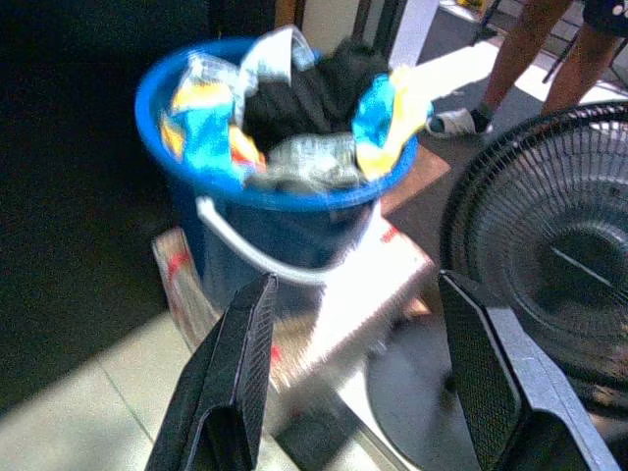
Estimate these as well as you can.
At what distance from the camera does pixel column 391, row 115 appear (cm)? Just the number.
46.8

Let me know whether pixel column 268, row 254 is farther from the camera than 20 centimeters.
yes

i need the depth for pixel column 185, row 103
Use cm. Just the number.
44.0

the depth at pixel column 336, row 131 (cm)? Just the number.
49.1

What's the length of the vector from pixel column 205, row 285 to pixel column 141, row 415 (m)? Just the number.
0.350

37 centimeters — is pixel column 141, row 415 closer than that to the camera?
no

